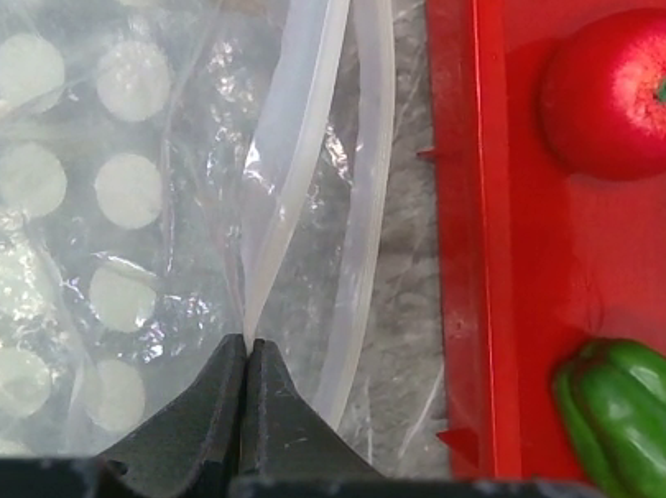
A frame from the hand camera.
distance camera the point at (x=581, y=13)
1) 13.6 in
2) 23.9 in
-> 1)
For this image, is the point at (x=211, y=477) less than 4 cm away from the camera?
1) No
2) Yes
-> 1)
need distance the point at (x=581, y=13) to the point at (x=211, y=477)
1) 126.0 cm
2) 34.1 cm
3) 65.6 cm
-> 2)
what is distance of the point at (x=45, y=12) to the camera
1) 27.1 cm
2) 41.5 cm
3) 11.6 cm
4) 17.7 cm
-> 1)
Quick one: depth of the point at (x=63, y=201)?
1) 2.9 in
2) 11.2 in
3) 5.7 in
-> 2)
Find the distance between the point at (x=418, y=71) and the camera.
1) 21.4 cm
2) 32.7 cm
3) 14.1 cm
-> 2)
